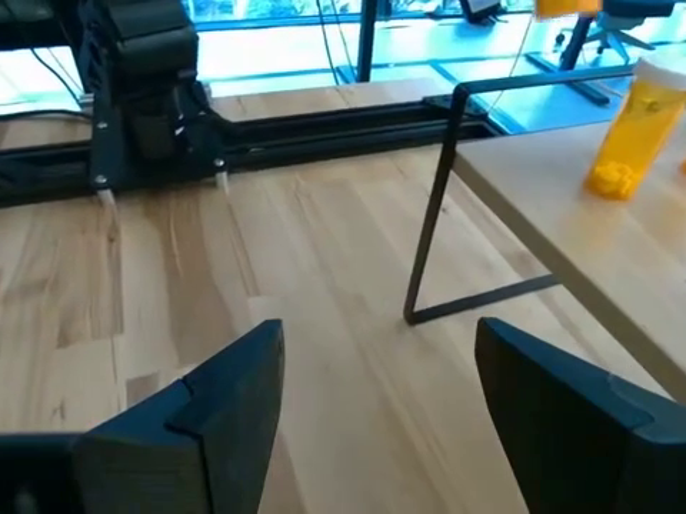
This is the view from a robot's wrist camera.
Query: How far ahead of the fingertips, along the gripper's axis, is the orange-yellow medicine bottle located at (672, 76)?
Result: 3.8 in
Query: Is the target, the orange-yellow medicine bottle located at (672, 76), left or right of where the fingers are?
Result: right
